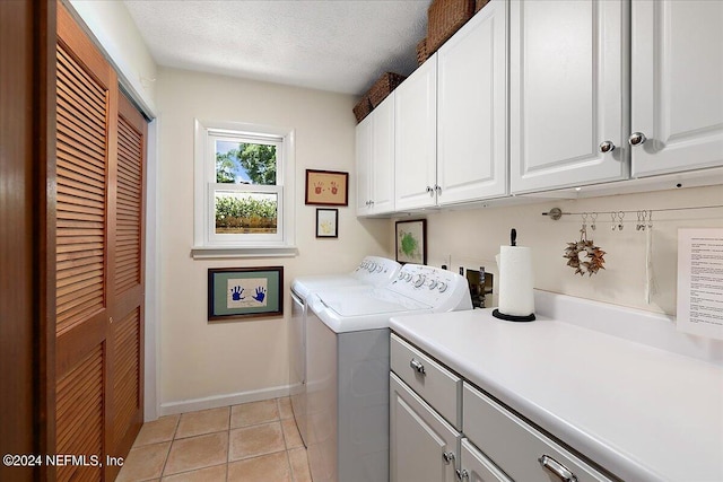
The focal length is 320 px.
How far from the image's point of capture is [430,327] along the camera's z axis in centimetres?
121

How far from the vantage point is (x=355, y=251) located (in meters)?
2.75

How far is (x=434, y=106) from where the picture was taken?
1.57 meters

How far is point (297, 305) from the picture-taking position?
2.18 meters

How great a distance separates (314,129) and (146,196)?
1.33 meters

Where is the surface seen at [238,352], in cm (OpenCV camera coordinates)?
(-94, 86, 246)

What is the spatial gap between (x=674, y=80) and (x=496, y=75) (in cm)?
58

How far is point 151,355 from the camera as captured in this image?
2215mm

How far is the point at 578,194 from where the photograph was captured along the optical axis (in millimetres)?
1162

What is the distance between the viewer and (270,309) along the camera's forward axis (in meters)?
2.53

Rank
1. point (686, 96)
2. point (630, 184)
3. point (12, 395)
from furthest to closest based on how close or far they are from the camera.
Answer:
point (630, 184) → point (686, 96) → point (12, 395)

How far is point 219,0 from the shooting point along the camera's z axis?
5.24 feet

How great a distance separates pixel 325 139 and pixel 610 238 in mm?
2106

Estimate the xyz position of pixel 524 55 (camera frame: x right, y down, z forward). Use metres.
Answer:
(0.55, -0.63, 1.08)

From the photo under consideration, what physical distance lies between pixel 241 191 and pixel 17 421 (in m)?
2.22

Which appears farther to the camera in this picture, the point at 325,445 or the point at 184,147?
the point at 184,147

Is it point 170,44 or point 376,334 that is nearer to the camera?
point 376,334

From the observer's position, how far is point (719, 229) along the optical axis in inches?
33.2

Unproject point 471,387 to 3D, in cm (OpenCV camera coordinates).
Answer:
(31, 41, 89)

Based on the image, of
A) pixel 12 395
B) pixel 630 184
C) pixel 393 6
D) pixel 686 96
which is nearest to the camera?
pixel 12 395

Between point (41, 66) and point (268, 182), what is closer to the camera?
point (41, 66)

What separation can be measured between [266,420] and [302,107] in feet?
7.84

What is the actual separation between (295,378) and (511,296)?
164 centimetres
